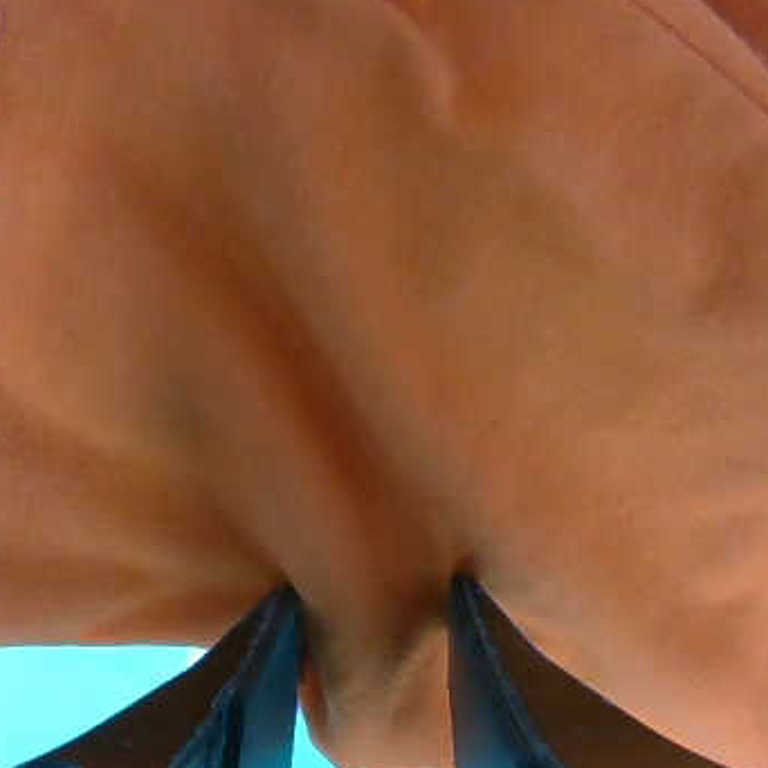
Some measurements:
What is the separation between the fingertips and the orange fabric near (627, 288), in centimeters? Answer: About 6.6 cm straight-line.
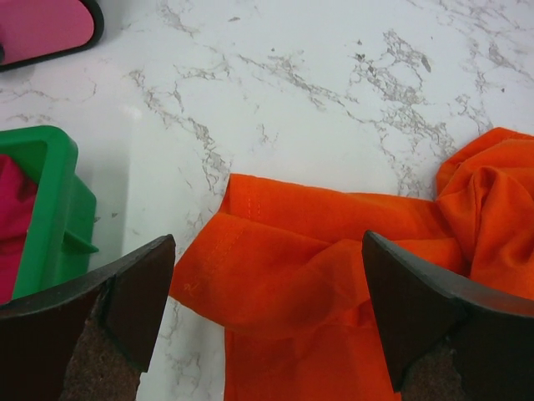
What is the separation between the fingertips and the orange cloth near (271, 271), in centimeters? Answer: About 3.7 cm straight-line.
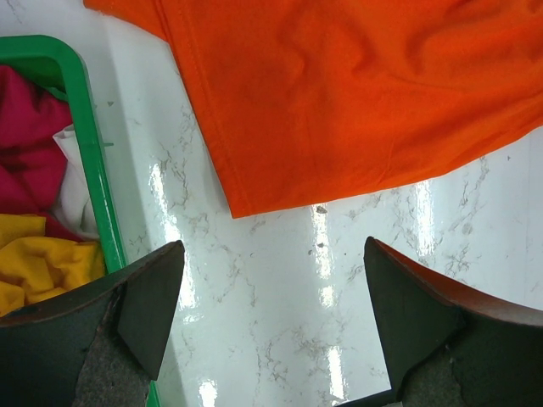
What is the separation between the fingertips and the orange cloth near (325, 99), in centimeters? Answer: About 16.6 cm straight-line.
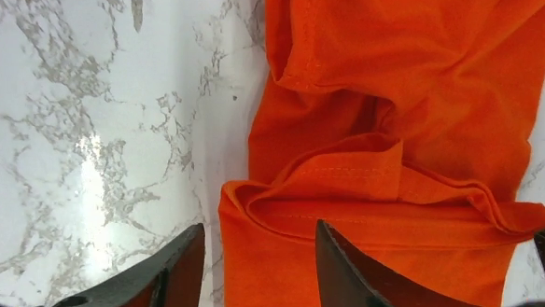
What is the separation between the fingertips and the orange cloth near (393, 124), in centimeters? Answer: About 10.2 cm straight-line.
